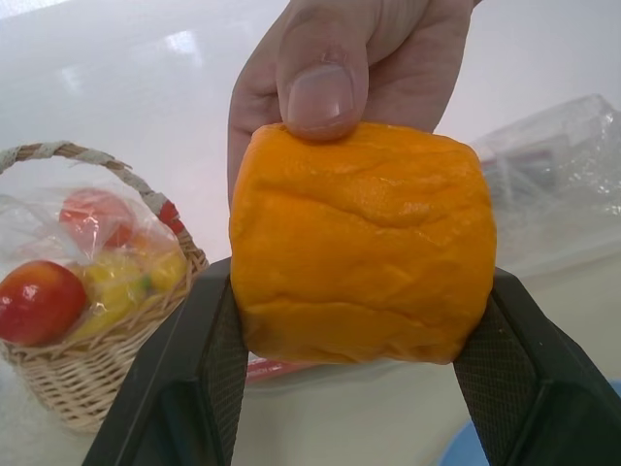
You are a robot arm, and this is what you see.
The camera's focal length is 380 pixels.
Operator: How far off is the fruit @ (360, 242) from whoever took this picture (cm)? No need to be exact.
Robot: About 7 centimeters.
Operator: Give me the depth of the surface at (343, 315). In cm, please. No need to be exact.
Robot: I'd say 8 centimeters.
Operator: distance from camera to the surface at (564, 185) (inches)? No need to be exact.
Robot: I'd estimate 16 inches.
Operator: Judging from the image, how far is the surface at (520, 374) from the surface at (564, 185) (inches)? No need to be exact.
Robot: Best guess: 17 inches.
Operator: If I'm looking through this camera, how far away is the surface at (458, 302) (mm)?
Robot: Somewhere near 73 millimeters.
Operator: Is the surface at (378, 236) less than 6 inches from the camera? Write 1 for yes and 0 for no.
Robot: 1
